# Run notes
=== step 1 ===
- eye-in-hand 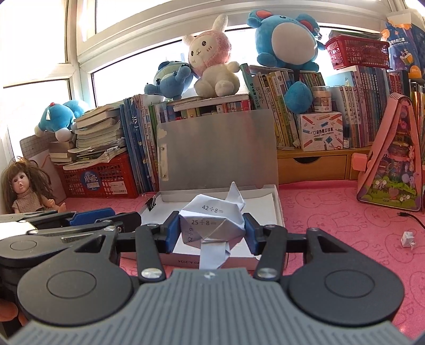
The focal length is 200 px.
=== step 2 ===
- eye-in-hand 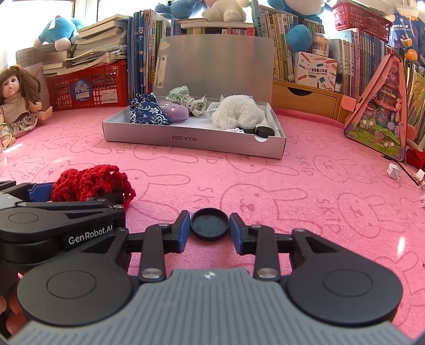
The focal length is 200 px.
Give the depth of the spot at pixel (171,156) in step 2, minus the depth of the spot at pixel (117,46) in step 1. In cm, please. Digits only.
-36.9
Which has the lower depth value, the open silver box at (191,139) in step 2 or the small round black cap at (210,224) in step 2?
small round black cap
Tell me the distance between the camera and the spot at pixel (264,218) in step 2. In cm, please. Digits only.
18.1
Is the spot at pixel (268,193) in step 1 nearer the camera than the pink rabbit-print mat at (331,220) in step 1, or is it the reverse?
pink rabbit-print mat at (331,220) in step 1
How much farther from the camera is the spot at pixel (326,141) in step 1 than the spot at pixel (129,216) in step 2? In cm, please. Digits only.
27.0
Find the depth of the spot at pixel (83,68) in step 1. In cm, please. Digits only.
71.0
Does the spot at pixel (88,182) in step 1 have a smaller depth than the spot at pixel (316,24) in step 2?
no
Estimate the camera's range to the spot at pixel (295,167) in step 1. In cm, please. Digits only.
47.7
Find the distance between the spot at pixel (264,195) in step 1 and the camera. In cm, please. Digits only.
45.2
